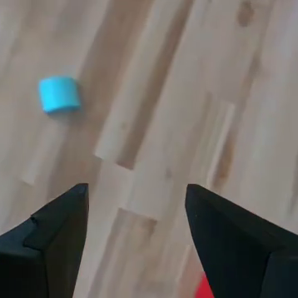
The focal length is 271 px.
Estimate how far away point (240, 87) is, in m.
0.31
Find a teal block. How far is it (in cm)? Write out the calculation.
Pixel: (58, 93)
Endpoints: (39, 96), (79, 92)
Apparent span = sqrt((79 - 39)^2 + (96 - 92)^2) = 40 px
Real span: about 3.9 cm
Depth = focal length * real span / apparent span = 271 * 3.9 / 40 = 26.4 cm
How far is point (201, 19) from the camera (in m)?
0.31
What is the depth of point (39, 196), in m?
0.26
